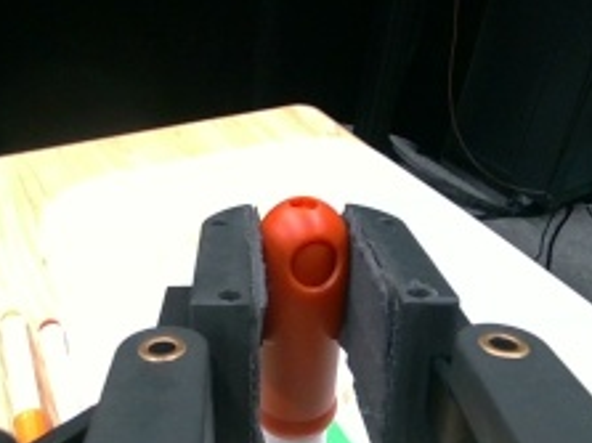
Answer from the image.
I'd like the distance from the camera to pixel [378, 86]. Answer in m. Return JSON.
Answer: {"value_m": 1.59}
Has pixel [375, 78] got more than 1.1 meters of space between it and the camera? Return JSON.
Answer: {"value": true}
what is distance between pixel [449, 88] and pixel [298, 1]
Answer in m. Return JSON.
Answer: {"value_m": 0.49}
